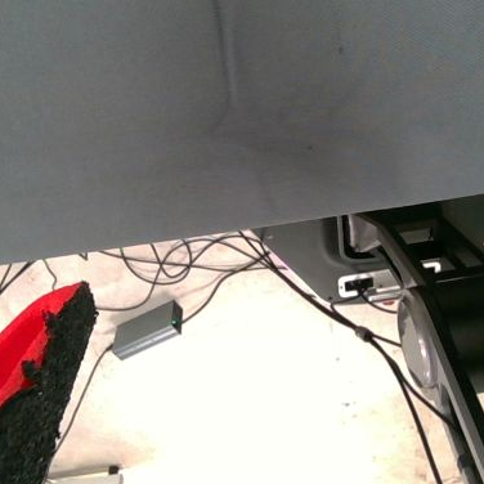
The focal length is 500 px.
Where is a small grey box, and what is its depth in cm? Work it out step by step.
Location: (152, 327)
Endpoints: (112, 345), (181, 314)
Span in pixels = √((181 − 112)² + (345 − 314)²) = 76 px
Real span ≈ 22.4 cm
Depth = focal length × real span / span in pixels = 500 × 22.4 / 76 = 147.4 cm
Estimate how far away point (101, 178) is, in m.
0.228
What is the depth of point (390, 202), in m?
0.248
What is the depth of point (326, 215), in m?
0.248
